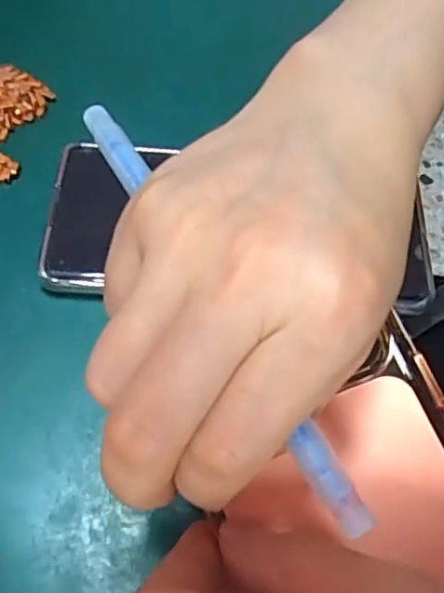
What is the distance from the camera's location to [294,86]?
0.183 m

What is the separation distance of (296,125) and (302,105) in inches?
0.40

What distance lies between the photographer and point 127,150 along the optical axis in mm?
197

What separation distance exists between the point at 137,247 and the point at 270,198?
3.6 centimetres

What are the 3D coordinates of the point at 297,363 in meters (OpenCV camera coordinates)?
(0.017, 0.015, 0.136)

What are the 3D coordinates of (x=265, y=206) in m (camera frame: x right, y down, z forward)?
(0.011, -0.022, 0.149)

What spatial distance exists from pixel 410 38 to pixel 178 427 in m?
0.142

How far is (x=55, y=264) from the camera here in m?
0.247

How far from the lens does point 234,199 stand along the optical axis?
152 mm

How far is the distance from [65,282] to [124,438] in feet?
0.404

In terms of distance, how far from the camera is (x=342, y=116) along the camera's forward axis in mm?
174

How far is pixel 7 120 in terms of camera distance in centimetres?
29.4

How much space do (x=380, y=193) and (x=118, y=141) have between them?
8.6cm

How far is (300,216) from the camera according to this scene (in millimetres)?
145

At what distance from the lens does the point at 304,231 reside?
0.141m

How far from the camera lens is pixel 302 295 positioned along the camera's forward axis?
0.444 ft

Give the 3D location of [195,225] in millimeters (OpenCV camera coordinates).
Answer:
(-6, -17, 148)
